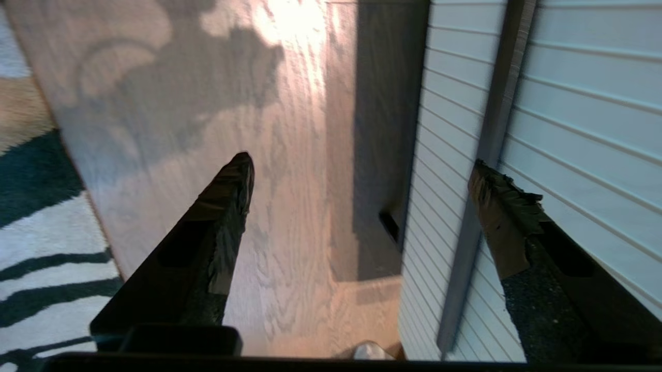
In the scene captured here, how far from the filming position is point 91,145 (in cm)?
43.6

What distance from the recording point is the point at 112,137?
17.24 inches

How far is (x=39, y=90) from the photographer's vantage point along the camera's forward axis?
39.5 centimetres

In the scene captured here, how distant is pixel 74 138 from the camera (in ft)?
1.40

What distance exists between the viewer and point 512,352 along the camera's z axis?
10.17 inches

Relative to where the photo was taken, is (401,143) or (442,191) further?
(401,143)

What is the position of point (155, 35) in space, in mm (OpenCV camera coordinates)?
(-214, -185, 400)

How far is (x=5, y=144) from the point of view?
1.345 feet

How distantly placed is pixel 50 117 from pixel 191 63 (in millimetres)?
185

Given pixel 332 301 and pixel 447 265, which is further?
pixel 332 301

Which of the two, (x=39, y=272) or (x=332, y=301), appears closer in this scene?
(x=39, y=272)

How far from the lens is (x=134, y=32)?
39.4cm

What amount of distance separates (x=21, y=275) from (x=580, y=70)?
0.70 m

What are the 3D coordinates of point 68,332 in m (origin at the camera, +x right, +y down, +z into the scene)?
(-0.443, 0.244, 0.551)

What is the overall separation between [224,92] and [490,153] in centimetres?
34.6

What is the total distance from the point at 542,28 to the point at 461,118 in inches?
4.29

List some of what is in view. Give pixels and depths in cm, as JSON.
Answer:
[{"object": "striped rug", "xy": [31, 248], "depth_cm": 47.3}, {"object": "handle bar", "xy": [496, 139], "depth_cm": 24.4}]

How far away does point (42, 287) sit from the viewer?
50.3 cm
